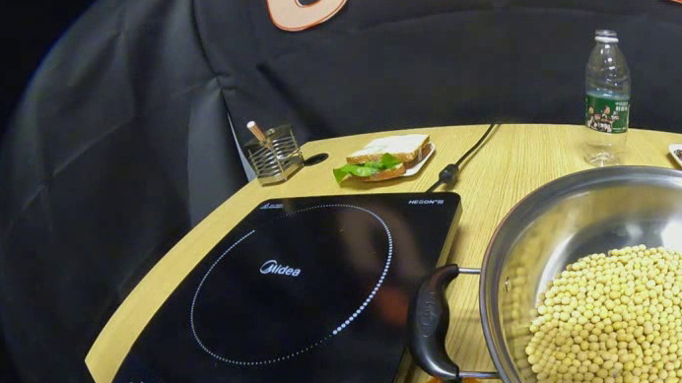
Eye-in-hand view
Give the depth of the spot at (563, 83) relative to the camera. Roughly is fine. Write numbers in words.
Answer: Nineteen inches
In this picture, how far from the camera is the induction cooktop at (289, 293)? Roughly is fine. Write numbers in words.
Answer: Nine inches
closest to cam between the steel pot at (669, 318) and the spot at (299, 127)?
Answer: The steel pot at (669, 318)
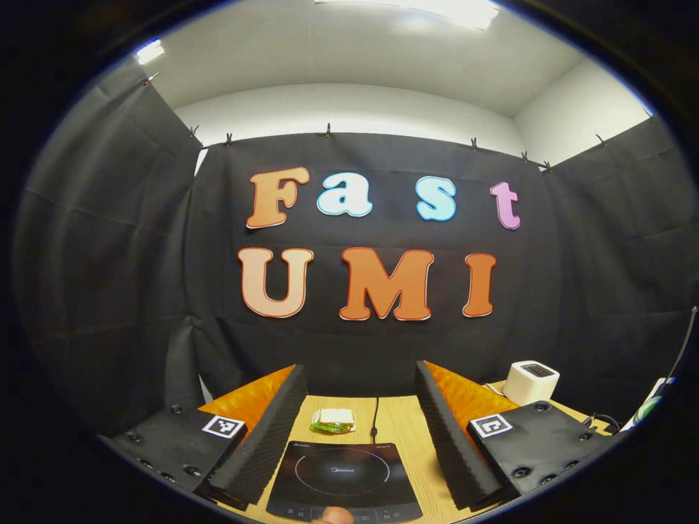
Give the depth of the spot at (424, 231) relative to the camera. Roughly is fine. Write numbers in words.
Answer: Thirty-six inches
In this picture, how far from the camera is the spot at (244, 154)? Roughly is fine. Write numbers in words.
Answer: Forty inches
closest to cam between the spot at (423, 193) and the spot at (515, 122)?
Answer: The spot at (423, 193)
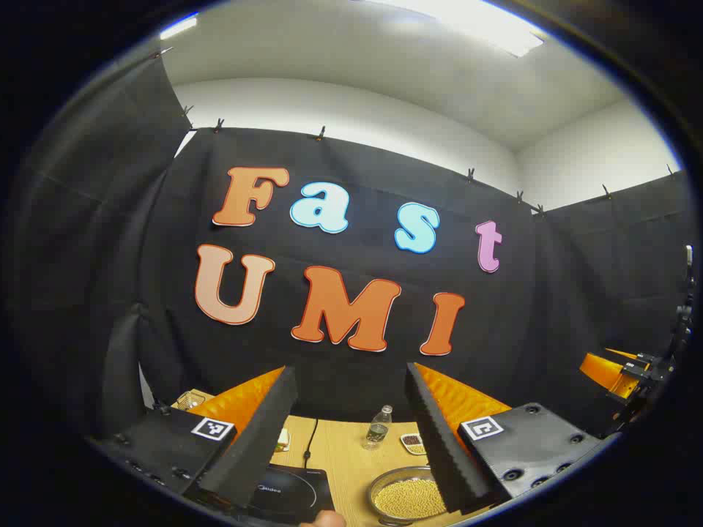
Give the depth of the spot at (335, 247) relative to the camera. Roughly is fine. Write numbers in words.
Answer: Thirty-four inches
In this picture, how far from the camera is the spot at (253, 323)? Roughly is fine. Write numbers in words.
Answer: Thirty-one inches
